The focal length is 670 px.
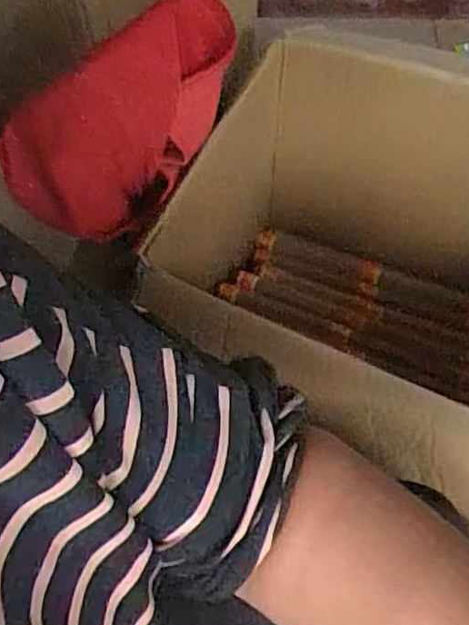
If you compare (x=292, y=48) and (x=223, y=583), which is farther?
(x=292, y=48)

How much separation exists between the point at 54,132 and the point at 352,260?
470 millimetres

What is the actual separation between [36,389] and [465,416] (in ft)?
1.207

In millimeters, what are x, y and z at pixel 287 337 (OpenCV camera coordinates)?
(41, 19, 519)

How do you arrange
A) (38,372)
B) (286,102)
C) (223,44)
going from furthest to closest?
(286,102) > (223,44) > (38,372)

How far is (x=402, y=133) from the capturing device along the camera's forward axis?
73.9 centimetres

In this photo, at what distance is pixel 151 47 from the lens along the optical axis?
0.539m

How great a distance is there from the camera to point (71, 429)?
0.219 m

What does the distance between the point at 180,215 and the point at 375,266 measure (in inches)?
11.04

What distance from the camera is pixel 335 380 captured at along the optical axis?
51.9 cm

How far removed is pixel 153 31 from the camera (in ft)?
1.782

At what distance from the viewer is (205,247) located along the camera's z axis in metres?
0.955

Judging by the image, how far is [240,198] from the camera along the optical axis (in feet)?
2.943

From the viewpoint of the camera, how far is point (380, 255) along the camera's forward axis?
88.3cm

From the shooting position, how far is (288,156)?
2.708ft

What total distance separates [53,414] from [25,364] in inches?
0.73

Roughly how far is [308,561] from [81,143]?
405mm

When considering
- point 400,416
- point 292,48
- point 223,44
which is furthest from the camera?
point 292,48

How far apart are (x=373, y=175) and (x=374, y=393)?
1.231ft

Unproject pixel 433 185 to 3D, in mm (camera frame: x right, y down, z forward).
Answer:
(233, -149, 782)

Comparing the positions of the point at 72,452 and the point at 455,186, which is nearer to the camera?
the point at 72,452

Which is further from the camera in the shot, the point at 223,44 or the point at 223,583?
the point at 223,44

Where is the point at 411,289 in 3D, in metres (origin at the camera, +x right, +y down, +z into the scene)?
(0.232, -0.031, 0.878)
